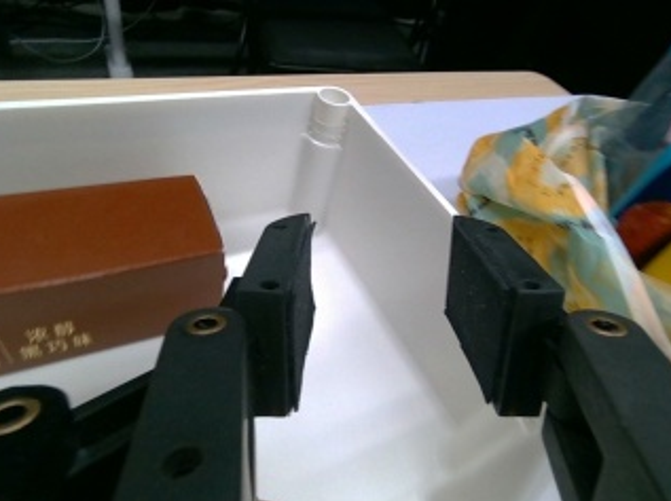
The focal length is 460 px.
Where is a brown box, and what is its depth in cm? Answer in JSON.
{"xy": [53, 275], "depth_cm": 16.0}
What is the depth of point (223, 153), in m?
0.23
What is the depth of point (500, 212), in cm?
21.2
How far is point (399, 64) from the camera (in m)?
1.04
